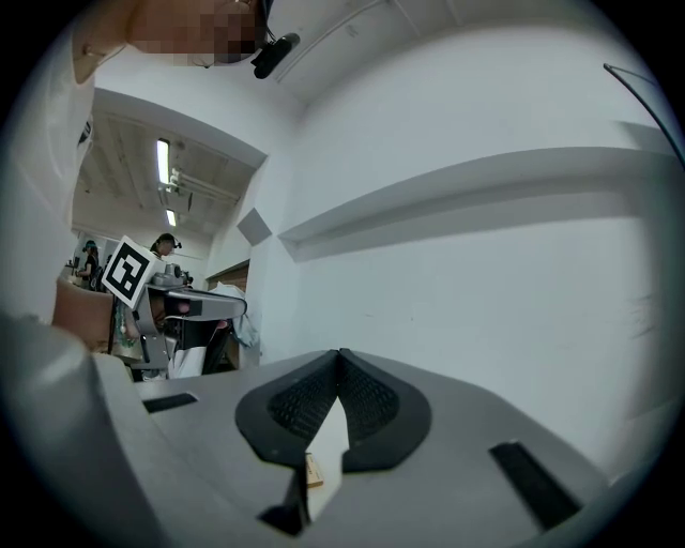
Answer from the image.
* **foreground pick, point [371, 319] vs point [226, 259]:** Point [371, 319].
* **foreground pick, point [227, 211] vs point [411, 362]:** Point [411, 362].
* **foreground pick, point [272, 156] vs point [405, 224]:** Point [405, 224].
* **camera depth of point [380, 176]:** 0.519 metres.
